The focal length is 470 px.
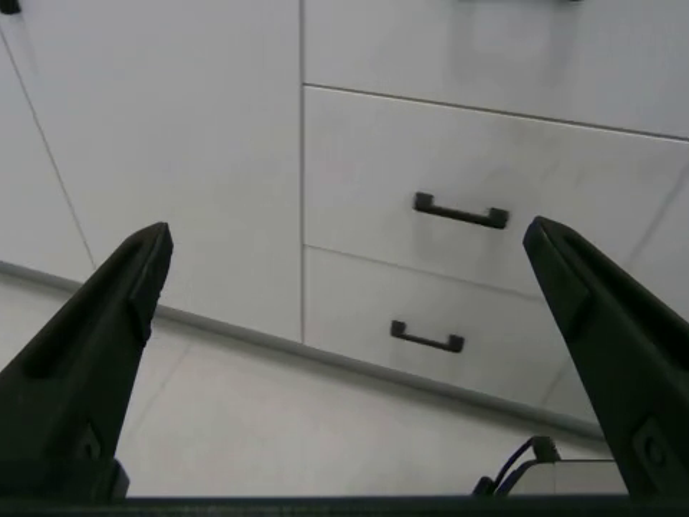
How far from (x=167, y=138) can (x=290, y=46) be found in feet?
0.658

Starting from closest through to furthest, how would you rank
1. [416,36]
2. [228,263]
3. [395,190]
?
[416,36] < [395,190] < [228,263]

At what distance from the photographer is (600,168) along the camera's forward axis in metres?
0.453

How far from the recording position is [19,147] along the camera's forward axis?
0.638 meters

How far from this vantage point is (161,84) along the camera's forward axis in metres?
0.518

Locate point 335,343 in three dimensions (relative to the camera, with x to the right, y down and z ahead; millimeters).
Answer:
(-15, 127, 696)

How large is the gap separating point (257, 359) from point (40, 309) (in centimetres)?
46.5

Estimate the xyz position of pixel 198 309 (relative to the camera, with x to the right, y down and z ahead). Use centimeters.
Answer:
(-23.2, 8.1, 73.6)

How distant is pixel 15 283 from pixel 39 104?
524mm

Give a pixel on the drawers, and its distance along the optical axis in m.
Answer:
(491, 171), 0.480 m

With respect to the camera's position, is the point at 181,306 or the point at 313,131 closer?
the point at 313,131

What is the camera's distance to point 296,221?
58.2 cm

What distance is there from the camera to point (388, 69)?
0.448 meters

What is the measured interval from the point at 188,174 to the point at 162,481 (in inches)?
17.50

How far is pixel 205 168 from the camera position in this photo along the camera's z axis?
57.1 cm

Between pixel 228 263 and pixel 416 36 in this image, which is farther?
pixel 228 263

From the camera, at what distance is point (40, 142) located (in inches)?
24.52

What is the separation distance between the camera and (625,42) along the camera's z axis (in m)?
0.391
